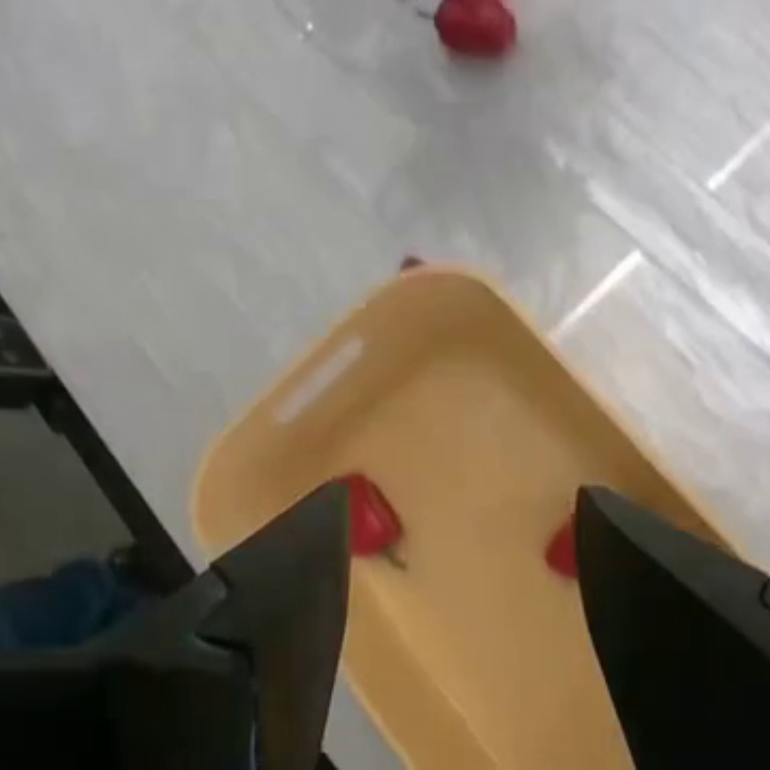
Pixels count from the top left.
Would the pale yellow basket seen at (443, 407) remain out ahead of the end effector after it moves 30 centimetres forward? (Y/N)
N.
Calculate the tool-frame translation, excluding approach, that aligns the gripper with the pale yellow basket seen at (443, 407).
Right 0.8 centimetres; down 6.4 centimetres.
